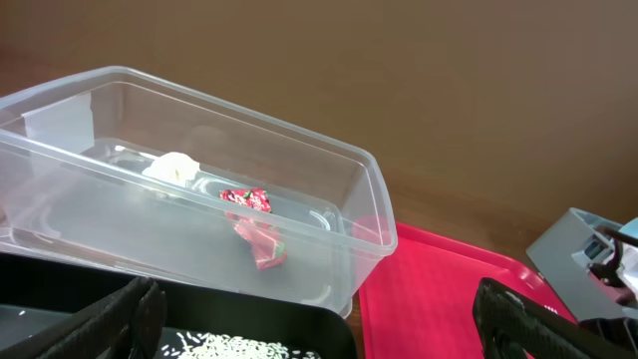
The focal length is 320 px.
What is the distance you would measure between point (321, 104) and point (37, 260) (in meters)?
0.461

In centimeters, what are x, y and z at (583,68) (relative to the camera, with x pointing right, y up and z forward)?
(45.7, 19.4, 55.4)

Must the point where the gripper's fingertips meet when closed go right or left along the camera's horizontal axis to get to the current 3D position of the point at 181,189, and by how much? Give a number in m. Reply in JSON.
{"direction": "left", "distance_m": 0.090}

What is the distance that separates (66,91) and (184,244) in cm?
17.8

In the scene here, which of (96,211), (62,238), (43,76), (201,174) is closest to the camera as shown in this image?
(62,238)

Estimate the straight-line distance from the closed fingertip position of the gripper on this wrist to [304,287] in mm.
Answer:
189

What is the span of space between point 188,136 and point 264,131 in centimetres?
9.3

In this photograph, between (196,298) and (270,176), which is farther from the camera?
(270,176)

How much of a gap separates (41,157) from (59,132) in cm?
10.0

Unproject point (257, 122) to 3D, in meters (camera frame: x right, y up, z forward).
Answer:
(-0.073, 0.068, 0.378)

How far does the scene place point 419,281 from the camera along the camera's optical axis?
1.272 ft

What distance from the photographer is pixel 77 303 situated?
0.221 m

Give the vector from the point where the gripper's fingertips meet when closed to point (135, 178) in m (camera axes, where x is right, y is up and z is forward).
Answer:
(-0.119, 0.035, 0.114)

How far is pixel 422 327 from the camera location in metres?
0.328

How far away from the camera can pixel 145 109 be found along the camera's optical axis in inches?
14.54

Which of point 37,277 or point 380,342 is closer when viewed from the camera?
point 37,277

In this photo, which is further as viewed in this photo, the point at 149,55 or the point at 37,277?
the point at 149,55

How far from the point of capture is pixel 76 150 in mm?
317

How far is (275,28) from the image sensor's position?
1.702ft

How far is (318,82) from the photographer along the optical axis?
563mm

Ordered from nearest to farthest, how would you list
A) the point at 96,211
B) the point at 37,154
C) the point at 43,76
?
the point at 37,154 < the point at 96,211 < the point at 43,76

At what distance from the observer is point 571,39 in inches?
20.88

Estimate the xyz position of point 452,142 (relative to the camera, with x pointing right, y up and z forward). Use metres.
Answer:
(0.256, 0.074, 0.623)

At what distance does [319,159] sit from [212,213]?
193mm

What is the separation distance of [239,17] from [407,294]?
1.546 feet

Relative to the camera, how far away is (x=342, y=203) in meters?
0.425

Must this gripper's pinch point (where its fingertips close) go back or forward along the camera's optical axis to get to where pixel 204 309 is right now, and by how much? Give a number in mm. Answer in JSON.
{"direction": "forward", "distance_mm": 142}
